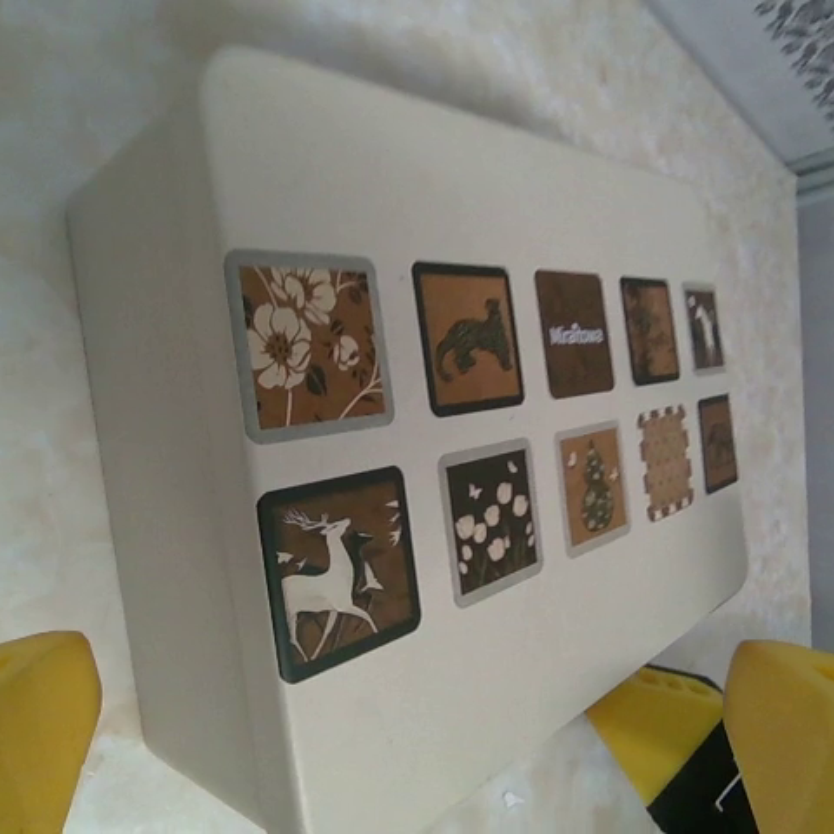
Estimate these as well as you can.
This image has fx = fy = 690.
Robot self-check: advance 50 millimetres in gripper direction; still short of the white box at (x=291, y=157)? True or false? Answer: true
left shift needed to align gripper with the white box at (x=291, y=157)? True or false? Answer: true
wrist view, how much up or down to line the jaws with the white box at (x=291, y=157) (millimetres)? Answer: Roughly 59 millimetres up.
